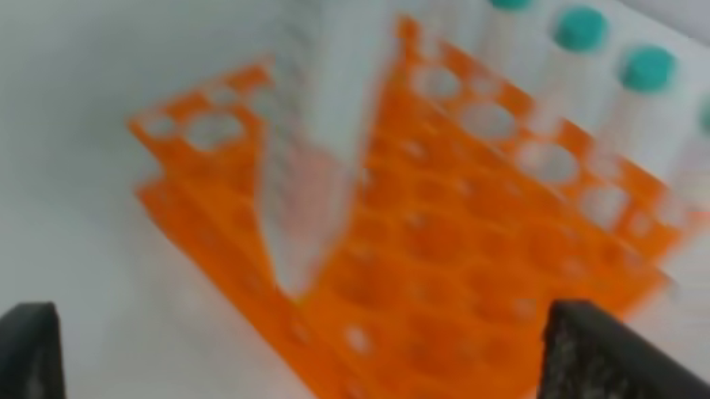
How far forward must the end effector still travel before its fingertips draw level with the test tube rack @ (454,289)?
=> 18.3 cm
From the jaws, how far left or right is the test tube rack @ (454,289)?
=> 6.8 cm to the right
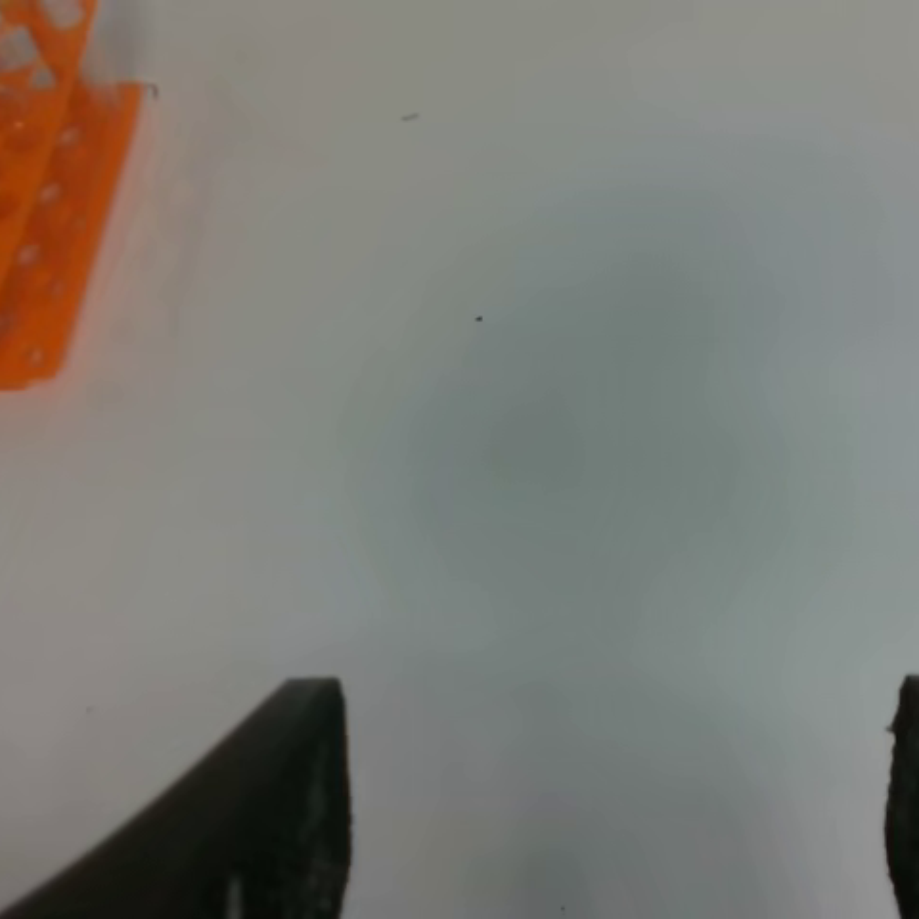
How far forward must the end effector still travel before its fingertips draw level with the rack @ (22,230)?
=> 32.2 cm
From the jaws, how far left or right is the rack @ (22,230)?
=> 20.2 cm to the left
